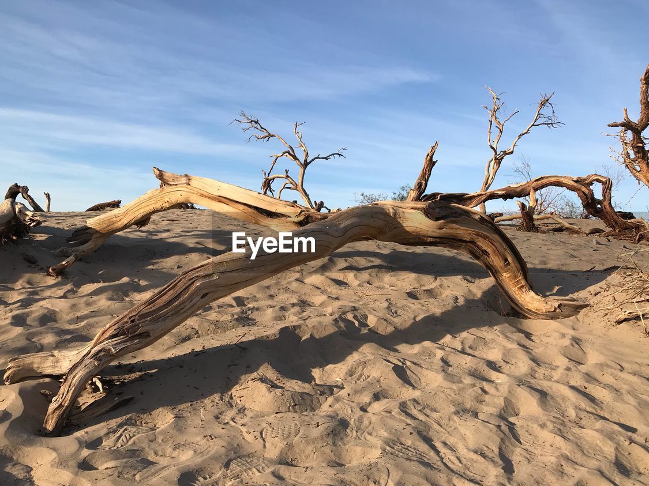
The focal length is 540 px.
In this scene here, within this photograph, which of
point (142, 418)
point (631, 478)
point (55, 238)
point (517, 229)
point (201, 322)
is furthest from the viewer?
point (517, 229)

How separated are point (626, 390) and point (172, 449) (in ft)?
10.2

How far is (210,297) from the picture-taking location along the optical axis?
4127 mm

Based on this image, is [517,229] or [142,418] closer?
[142,418]

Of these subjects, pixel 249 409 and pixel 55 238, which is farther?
pixel 55 238

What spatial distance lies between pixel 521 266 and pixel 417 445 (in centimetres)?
286

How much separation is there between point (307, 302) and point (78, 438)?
2694 mm

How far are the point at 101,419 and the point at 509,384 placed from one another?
276 centimetres

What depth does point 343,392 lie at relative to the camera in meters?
3.75

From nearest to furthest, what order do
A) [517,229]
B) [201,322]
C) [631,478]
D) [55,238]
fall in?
[631,478] < [201,322] < [55,238] < [517,229]

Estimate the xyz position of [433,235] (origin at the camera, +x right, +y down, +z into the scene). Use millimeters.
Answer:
(1025, -69, 5108)

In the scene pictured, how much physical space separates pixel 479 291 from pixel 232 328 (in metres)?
2.70

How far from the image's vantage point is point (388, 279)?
6303 millimetres

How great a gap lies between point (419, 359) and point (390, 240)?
51.1 inches

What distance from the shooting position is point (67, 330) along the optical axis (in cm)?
470

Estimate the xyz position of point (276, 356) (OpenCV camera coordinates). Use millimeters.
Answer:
(-375, 879, 4192)

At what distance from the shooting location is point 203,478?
108 inches

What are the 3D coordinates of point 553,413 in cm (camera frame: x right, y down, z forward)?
(149, 111, 354)

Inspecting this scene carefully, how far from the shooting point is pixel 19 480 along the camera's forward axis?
9.03 feet

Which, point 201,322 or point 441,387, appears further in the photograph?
point 201,322

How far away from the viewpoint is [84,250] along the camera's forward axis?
252 inches

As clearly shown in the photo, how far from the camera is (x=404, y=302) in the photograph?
544 centimetres

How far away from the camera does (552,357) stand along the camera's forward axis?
4428 mm
